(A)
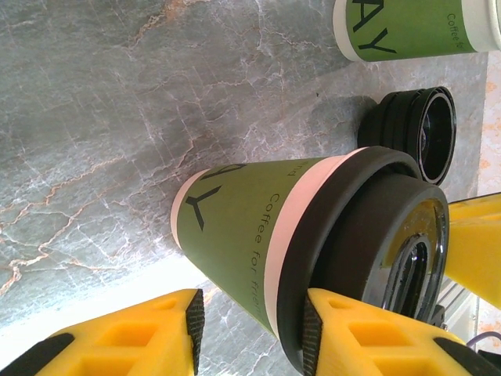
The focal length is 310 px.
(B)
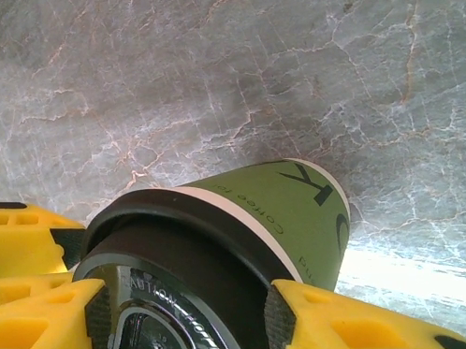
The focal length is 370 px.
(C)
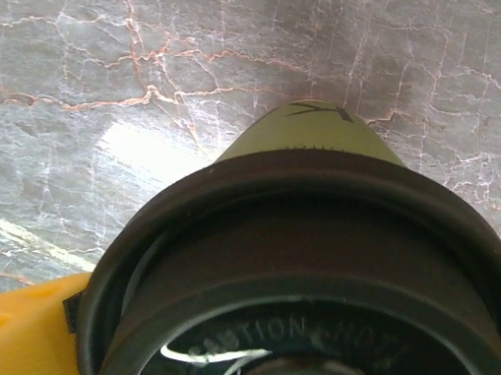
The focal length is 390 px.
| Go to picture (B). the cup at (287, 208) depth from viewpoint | 134 millimeters |
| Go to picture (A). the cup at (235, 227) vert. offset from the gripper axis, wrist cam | 8 millimeters up |
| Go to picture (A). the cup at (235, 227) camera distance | 116 millimeters |
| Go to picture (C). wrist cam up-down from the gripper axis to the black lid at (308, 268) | 34 millimeters up |
